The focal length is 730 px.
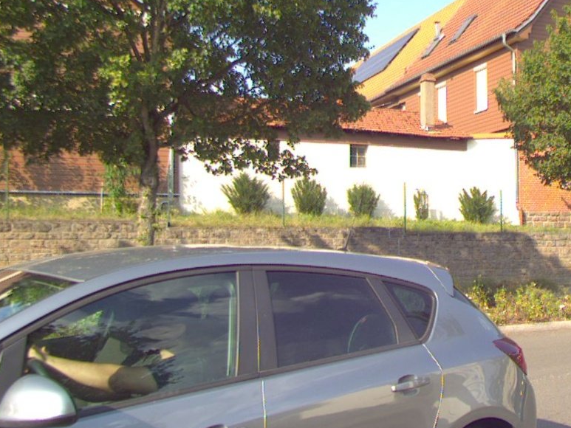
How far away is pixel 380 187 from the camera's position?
2419cm

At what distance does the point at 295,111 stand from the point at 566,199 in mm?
17208

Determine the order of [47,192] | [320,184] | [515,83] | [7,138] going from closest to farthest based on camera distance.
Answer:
[7,138] < [515,83] < [47,192] < [320,184]

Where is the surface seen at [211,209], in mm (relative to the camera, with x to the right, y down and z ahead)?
(-2115, -118, 22301)

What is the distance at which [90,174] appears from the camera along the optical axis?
21.5 m

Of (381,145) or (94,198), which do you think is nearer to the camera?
(94,198)

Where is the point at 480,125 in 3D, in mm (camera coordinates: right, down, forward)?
(7484, -3254, 27451)

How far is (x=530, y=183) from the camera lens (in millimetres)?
25201

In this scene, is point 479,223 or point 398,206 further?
point 398,206

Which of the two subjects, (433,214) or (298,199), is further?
(433,214)

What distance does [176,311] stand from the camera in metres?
3.03

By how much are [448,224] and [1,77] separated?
14.8 metres

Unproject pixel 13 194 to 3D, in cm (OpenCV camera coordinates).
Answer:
(-723, -50, 2101)

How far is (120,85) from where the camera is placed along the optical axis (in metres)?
9.80

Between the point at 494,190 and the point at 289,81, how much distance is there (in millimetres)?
15741

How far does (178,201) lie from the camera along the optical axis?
2224 centimetres

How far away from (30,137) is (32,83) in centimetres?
188

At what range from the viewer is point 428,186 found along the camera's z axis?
2454cm

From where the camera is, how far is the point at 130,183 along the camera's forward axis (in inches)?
855

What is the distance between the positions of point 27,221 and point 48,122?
7.51 meters

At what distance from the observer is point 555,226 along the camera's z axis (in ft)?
73.3

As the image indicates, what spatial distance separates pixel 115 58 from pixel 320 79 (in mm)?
3630

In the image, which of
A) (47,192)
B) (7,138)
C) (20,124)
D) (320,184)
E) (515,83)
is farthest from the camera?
(320,184)
